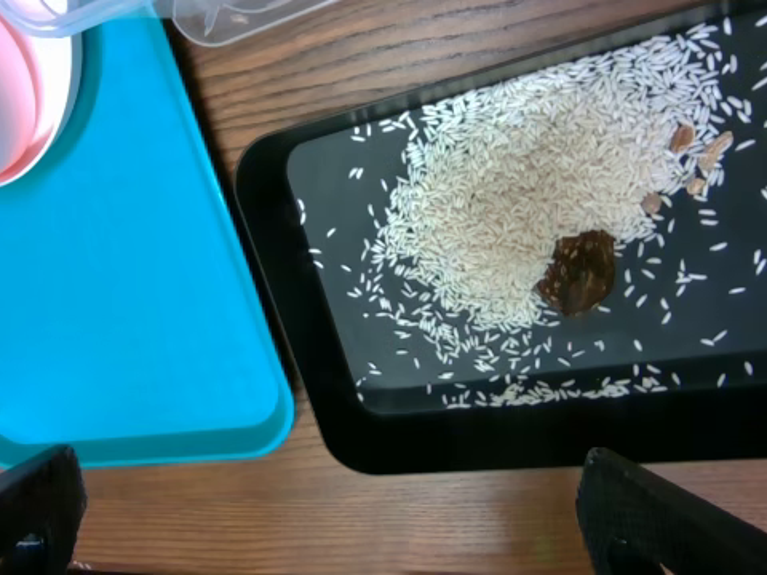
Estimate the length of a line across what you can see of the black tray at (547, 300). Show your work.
True span ≈ 19.2 cm
Opposite edges: (537, 55), (554, 465)
Apparent span = sqrt((554 - 537)^2 + (465 - 55)^2) = 410 px
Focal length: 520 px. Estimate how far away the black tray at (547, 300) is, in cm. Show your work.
Depth = focal length * true span / apparent span = 520 * 19.2 / 410 = 24.4 cm
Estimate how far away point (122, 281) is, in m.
0.326
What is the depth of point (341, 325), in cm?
29.5
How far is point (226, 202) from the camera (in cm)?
27.1
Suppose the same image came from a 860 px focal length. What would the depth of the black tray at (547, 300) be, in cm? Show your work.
Depth = focal length * true span / apparent span = 860 * 19.2 / 410 = 40.3 cm
